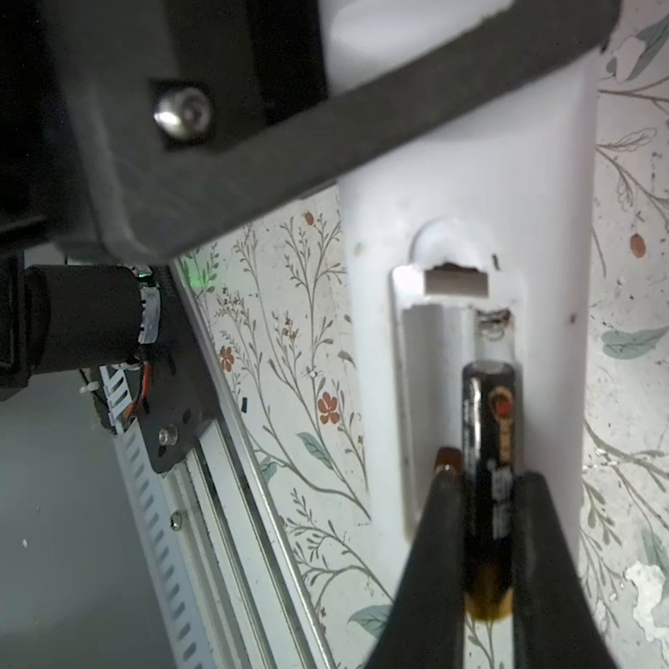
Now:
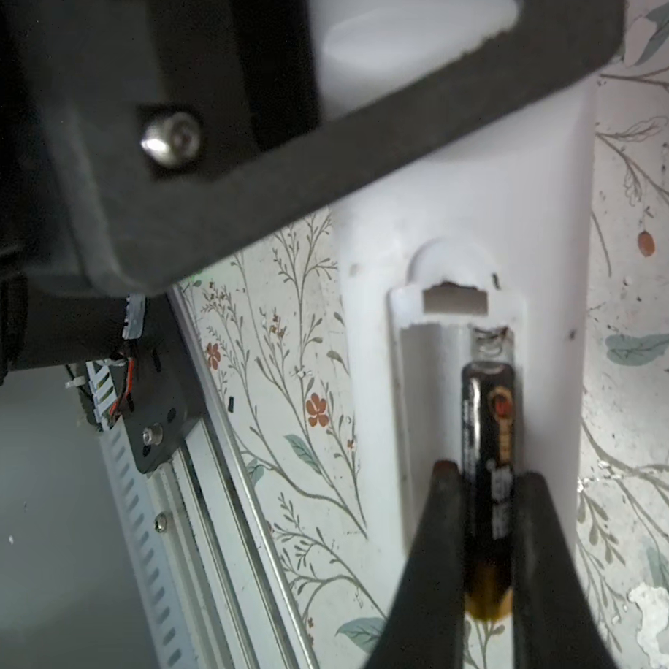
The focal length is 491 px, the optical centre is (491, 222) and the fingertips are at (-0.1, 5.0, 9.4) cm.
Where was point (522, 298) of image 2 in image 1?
[522, 279]
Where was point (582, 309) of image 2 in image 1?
[584, 300]
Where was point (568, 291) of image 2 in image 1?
[568, 273]
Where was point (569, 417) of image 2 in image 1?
[569, 400]
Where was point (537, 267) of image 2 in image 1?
[537, 248]
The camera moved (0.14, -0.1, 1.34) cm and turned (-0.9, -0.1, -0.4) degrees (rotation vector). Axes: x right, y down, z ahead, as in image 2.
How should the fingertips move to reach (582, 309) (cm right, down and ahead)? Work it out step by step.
Same point in image 1: (584, 300)
Lens distortion: small
Without the rotation = (584, 300) rotated by (0.9, 0.1, 0.4) degrees = (584, 293)
Shift in y = 293 - 309 = -16 px
Pixels from centre = 293 - 222 = 71 px
Depth = (focal length · move down - pixels from centre · move ahead) / shift = (491 · (-0.1) - 71 · 1.34) / (-16) = (-49.1 - 95.14) / (-16) = -144.24 / (-16) = 9.0 cm
Right of the camera = (x - centre x) · depth / focal length = (582 - 491) · 9.0 / 491 = 1.7 cm
Down from the camera = (y - centre y) · depth / focal length = (309 - 222) · 9.0 / 491 = 1.6 cm
Offset = (right, down, depth) - fingertips = (1.7, 1.6, 9.0) - (-0.1, 5.0, 9.4) = (1.8, -3.4, -0.4) cm
If I closed now, would that point be between the fingertips? no
